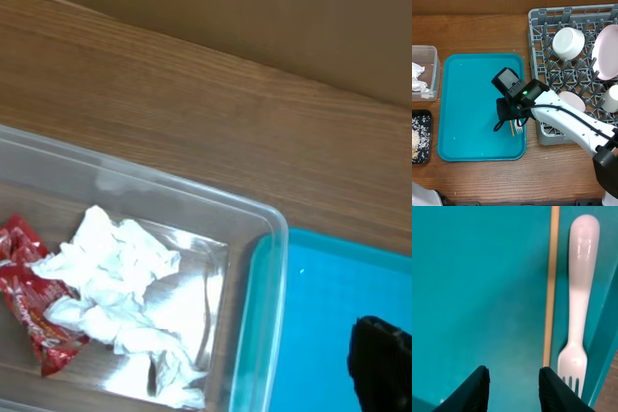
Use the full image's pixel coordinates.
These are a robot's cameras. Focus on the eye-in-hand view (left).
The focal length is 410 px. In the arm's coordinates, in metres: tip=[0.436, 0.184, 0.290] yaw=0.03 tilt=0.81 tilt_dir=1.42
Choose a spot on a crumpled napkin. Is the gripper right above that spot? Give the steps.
Crumpled napkin: at (118, 279)
Going straight down, the gripper lands at: (95, 330)
Error right in the image ≈ 0.019 m
Error up in the image ≈ 0.043 m
Image right, in the arm's axes = (cos(yaw), sin(yaw)) = (cos(0.03), sin(0.03)) = (1.000, 0.030)
Image up, in the arm's axes = (-sin(yaw), cos(yaw)) = (-0.030, 1.000)
Move = error right * image right + error up * image up = 0.019 * (1.000, 0.030) + 0.043 * (-0.030, 1.000) = (0.018, 0.044) m
Goal = tip + move = (0.436, 0.184) + (0.018, 0.044) = (0.454, 0.228) m
Length of the move = sqrt(0.018^2 + 0.044^2) = 0.048 m
Lined up (within 0.02 m)? 0.048 >= 0.02, so no
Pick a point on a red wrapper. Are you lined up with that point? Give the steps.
Red wrapper: at (25, 299)
Going straight down, the gripper lands at: (95, 330)
Error right in the image ≈ -0.058 m
Error up in the image ≈ 0.023 m
Image right, in the arm's axes = (cos(yaw), sin(yaw)) = (cos(0.03), sin(0.03)) = (1.000, 0.030)
Image up, in the arm's axes = (-sin(yaw), cos(yaw)) = (-0.030, 1.000)
Move = error right * image right + error up * image up = -0.058 * (1.000, 0.030) + 0.023 * (-0.030, 1.000) = (-0.059, 0.021) m
Goal = tip + move = (0.436, 0.184) + (-0.059, 0.021) = (0.377, 0.205) m
Length of the move = sqrt((-0.059)^2 + 0.021^2) = 0.063 m
Lined up (within 0.02 m)? 0.063 >= 0.02, so no
